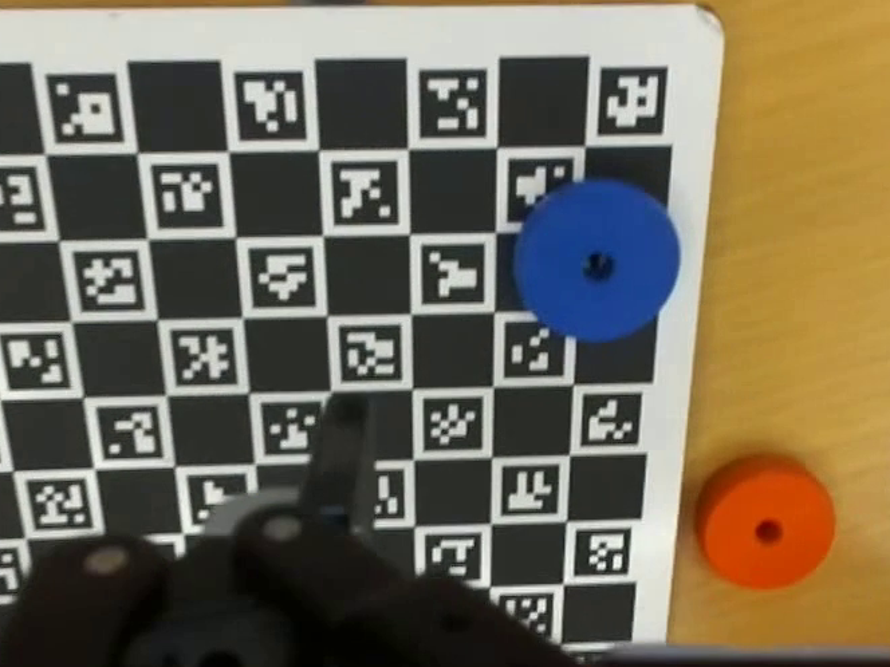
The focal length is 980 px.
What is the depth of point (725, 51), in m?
0.236
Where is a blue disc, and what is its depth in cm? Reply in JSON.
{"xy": [597, 240], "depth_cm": 22.1}
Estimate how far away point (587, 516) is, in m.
0.260
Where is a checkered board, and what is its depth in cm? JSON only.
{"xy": [14, 251], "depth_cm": 22.5}
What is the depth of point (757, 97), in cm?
24.0
